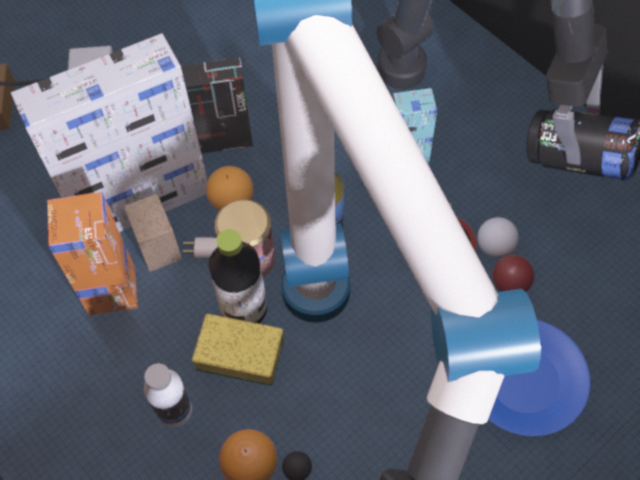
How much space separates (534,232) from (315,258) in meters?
0.37

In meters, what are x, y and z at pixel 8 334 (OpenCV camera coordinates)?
(-0.429, 0.130, 1.277)

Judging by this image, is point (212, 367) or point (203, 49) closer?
point (212, 367)

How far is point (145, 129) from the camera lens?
1.19 m

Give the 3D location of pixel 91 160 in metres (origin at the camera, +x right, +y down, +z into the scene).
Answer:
(-0.292, -0.102, 1.187)

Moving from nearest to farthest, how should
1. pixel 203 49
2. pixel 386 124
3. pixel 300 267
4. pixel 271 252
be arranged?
pixel 386 124 < pixel 300 267 < pixel 271 252 < pixel 203 49

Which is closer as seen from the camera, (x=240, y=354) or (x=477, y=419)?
(x=477, y=419)

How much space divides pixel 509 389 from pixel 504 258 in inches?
6.98

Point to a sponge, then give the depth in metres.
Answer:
[238, 349], 1.220 metres

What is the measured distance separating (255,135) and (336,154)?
0.13 m

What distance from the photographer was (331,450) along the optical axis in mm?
1191

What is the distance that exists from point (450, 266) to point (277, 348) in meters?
0.48

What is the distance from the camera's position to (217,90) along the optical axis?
1286 mm

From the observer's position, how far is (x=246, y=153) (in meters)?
1.41

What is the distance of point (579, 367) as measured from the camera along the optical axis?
121.9 cm

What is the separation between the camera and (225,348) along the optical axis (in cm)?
122.1

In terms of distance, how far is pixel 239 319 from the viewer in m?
1.24

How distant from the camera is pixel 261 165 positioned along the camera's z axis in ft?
4.60
